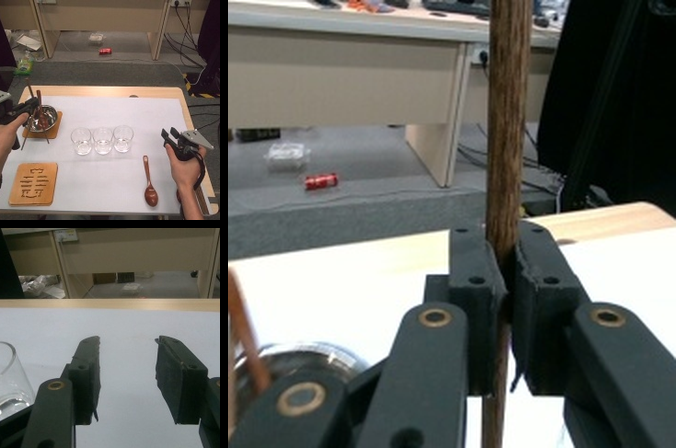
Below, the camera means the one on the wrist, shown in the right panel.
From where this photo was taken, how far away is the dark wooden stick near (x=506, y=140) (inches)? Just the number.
3.5
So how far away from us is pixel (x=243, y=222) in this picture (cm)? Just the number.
156.2
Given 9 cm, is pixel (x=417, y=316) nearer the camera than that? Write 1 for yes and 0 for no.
1
